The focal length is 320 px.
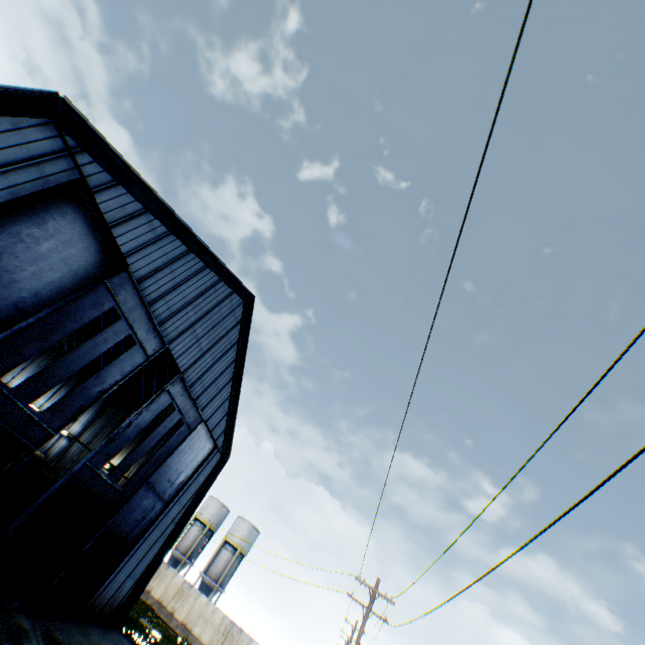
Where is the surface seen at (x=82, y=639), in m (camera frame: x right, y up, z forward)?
(-11.31, -14.91, 15.17)

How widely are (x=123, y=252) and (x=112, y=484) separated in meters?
11.4

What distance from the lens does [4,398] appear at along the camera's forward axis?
1071 centimetres

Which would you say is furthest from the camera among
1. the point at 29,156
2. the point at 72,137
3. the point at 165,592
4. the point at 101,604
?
the point at 165,592

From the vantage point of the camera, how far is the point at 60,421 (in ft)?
41.5

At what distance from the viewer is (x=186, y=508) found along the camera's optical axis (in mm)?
22641

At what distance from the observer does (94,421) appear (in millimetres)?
28172

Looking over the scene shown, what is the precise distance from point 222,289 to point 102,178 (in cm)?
815

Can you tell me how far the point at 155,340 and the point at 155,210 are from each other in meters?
5.94

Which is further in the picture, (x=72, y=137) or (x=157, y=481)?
(x=157, y=481)

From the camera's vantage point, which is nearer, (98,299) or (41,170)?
(41,170)

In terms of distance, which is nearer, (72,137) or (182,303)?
(72,137)

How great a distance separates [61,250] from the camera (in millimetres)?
11336

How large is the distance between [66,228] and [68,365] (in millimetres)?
5033

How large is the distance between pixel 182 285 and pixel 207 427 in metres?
10.5

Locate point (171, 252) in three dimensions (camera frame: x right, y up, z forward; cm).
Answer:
(-689, 320, 1474)

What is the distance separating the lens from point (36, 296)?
11.1m

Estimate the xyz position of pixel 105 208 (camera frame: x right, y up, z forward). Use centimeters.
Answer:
(-785, 413, 1166)

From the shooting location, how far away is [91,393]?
13367 mm

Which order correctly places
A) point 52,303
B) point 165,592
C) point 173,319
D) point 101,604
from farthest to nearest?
point 165,592 > point 101,604 > point 173,319 > point 52,303

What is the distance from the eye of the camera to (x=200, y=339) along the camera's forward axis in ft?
59.9

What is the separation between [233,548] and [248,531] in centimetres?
267

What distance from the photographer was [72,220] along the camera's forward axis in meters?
11.3
